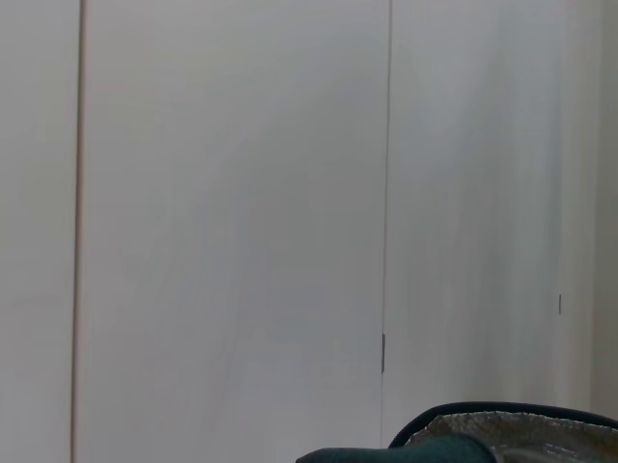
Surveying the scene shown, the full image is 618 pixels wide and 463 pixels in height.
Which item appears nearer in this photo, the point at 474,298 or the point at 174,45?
the point at 174,45

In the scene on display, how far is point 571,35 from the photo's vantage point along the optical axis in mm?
1226

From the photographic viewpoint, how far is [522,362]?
1.029 m

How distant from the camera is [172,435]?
0.419m

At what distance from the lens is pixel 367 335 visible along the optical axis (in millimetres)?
624

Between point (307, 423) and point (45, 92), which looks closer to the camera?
point (45, 92)

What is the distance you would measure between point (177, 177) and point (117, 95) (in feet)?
0.226

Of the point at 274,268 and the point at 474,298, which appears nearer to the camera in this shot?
the point at 274,268

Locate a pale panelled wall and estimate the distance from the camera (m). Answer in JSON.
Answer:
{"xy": [232, 212], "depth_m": 0.460}

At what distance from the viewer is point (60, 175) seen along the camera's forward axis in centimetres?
34.7

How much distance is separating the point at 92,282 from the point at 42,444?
0.097 metres

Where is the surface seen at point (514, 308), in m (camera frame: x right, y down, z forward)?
(0.352, 0.123, 0.986)

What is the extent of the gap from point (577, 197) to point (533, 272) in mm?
339

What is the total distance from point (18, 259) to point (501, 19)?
2.673ft

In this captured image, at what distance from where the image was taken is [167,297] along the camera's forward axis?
41.2 cm

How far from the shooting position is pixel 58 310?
34.8 cm

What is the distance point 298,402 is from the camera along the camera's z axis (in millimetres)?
533

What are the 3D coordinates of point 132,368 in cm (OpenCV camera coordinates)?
(-11.2, 8.9, 39.2)
